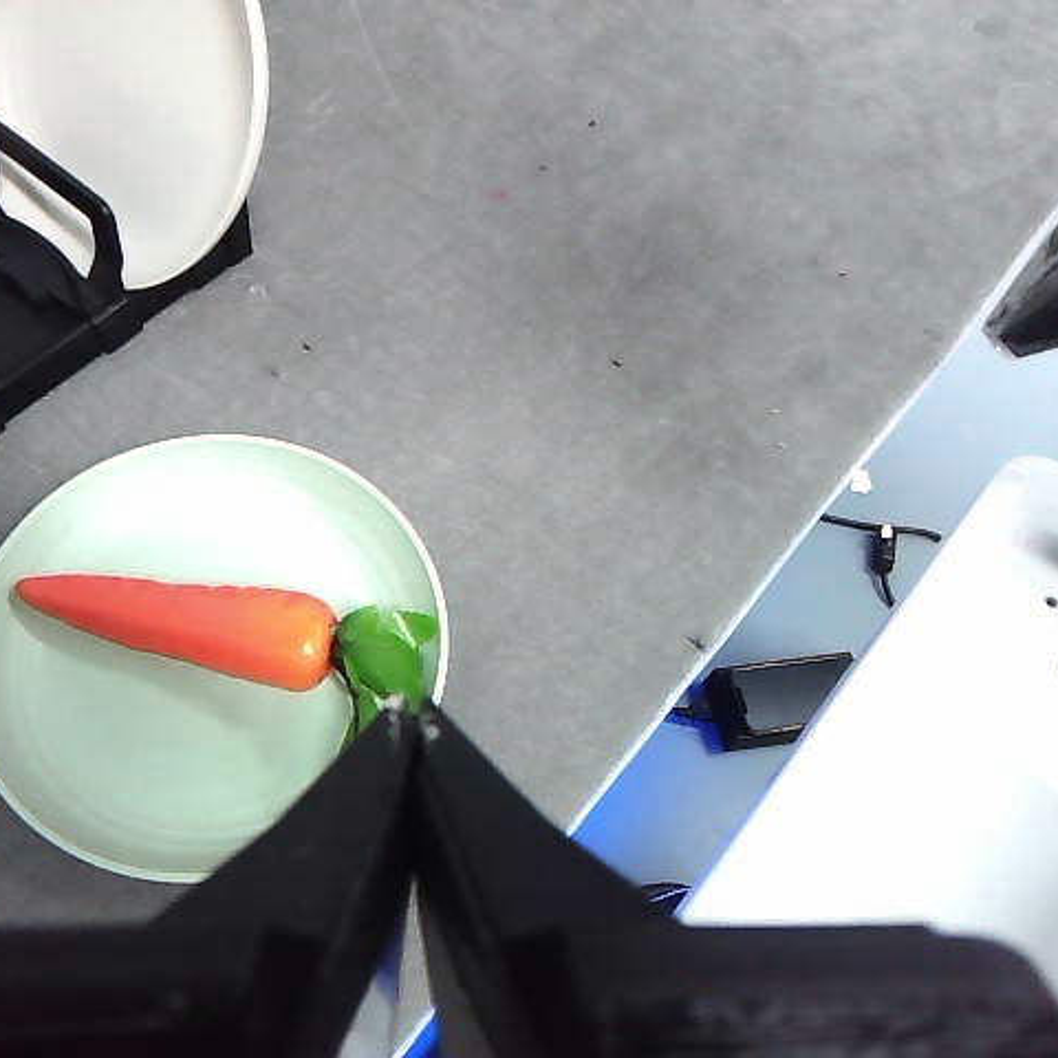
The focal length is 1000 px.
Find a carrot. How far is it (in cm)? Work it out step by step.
Position in the image: (250, 633)
Endpoints: (34, 575), (331, 650)
Apparent size = √((331 − 34)² + (650 − 575)²) = 306 px
Physical size ≈ 13.4 cm
Distance from the camera = focal length × physical size / apparent size = 1000 × 13.4 / 306 = 43.8 cm
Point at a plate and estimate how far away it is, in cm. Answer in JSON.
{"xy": [146, 761], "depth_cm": 41.0}
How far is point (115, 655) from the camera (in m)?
0.431
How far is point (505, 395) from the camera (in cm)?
51.0
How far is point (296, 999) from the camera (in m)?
0.065
